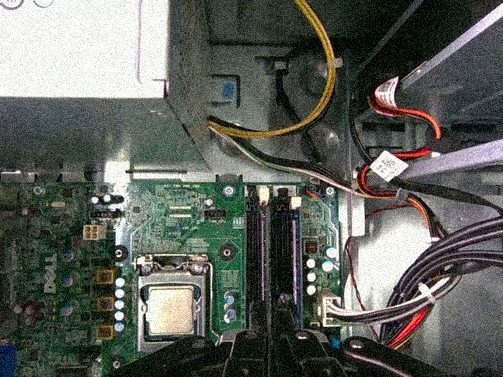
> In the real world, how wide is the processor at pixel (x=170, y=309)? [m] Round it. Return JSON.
{"value_m": 0.03}
